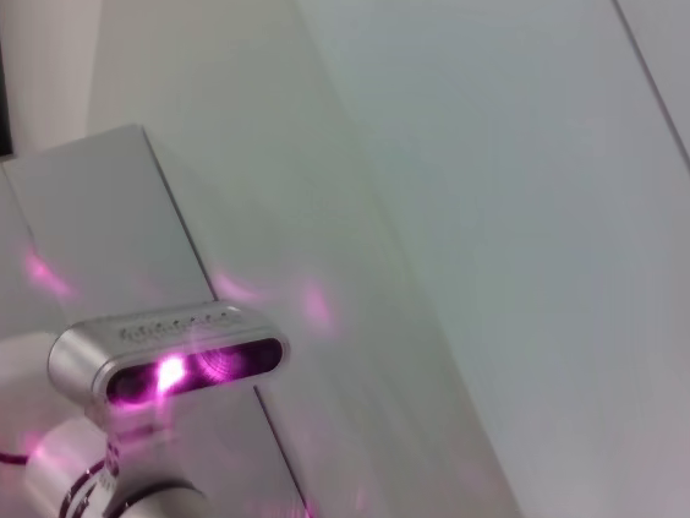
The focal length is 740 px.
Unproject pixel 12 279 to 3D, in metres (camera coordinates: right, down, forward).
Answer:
(-0.679, 0.043, 1.553)

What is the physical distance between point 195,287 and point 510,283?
107.9 centimetres

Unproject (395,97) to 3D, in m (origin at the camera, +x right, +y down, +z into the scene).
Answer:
(0.049, -0.157, 0.718)

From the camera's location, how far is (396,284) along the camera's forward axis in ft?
3.42

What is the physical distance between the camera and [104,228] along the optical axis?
1.60m

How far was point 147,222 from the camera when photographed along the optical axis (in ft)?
5.33

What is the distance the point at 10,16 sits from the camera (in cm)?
224.5

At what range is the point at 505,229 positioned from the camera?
0.64 meters

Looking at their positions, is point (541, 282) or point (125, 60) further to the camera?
point (125, 60)

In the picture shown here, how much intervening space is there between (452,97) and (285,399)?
40.06 inches

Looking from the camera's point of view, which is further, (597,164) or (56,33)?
(56,33)

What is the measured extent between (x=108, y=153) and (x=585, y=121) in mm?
1306

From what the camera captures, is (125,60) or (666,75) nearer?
(666,75)

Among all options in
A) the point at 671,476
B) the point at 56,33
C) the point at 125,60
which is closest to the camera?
the point at 671,476

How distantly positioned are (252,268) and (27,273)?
49.1 centimetres

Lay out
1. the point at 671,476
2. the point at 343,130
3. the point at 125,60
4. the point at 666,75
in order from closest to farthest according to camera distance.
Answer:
the point at 666,75 < the point at 671,476 < the point at 343,130 < the point at 125,60

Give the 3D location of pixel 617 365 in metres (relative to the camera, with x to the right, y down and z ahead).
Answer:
(0.215, 0.084, 0.582)

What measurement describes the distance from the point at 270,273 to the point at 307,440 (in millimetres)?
377

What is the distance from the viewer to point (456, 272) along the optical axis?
2.399 ft

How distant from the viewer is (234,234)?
1441 millimetres

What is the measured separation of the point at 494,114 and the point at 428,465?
70.2 cm

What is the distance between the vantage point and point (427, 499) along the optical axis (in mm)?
1190

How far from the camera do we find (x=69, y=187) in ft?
5.24
